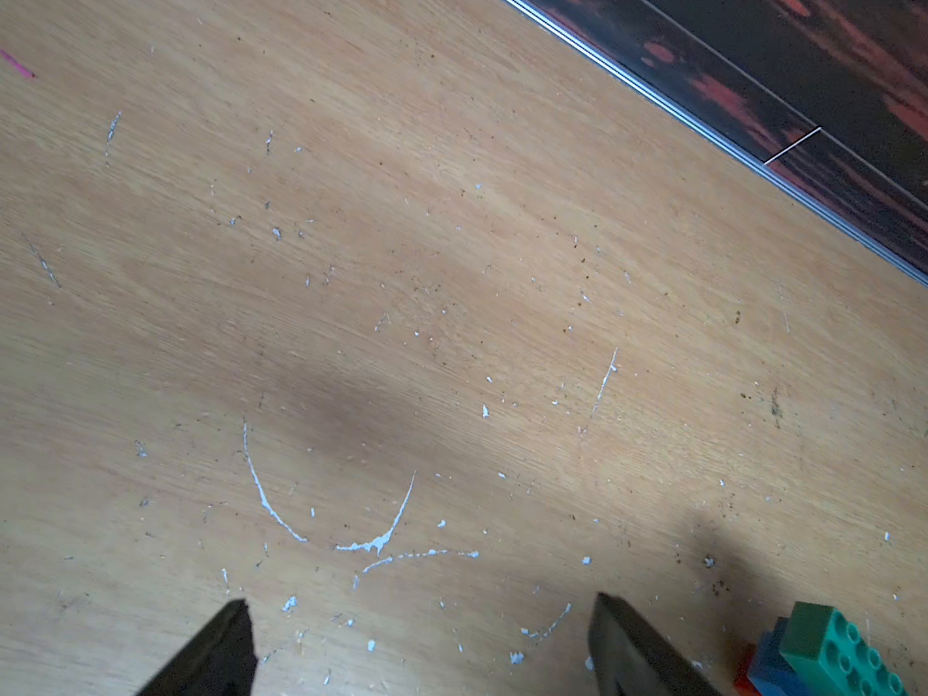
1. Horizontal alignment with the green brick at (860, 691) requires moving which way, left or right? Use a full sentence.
With the gripper as reference, the green brick at (860, 691) sits to the right.
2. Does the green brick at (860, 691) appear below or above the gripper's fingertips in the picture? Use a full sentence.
The green brick at (860, 691) appears below the gripper's fingertips in the picture.
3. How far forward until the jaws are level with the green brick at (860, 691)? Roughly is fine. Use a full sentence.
The forward offset of the green brick at (860, 691) from the gripper's fingertips along the tool axis is 6 cm.
